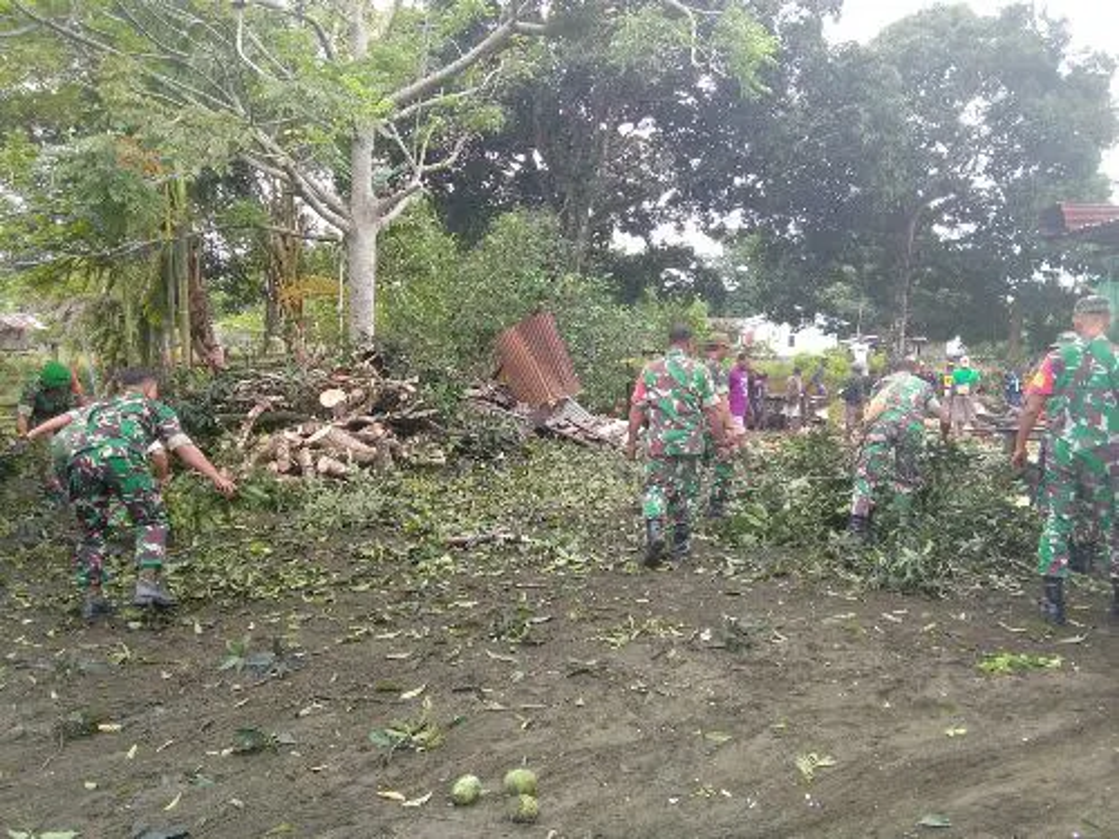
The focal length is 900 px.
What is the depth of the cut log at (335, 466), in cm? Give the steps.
Opposite edges: (315, 465), (350, 473)
Actual size ≈ 39.7 cm
Size in pixels = √((350 - 315)² + (473 - 465)²) = 36 px
Depth = focal length · actual size / size in pixels = 900 · 39.7 / 36 = 992.5 cm
